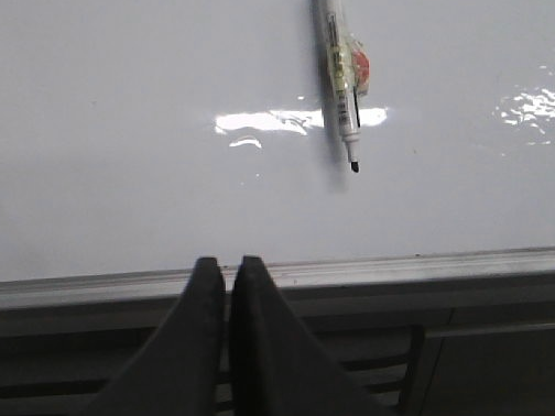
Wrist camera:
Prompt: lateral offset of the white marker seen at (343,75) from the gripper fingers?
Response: Right by 3.1 in.

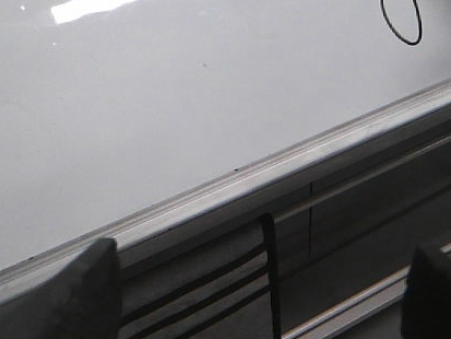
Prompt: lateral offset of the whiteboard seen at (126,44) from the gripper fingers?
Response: Left by 3.2 in.

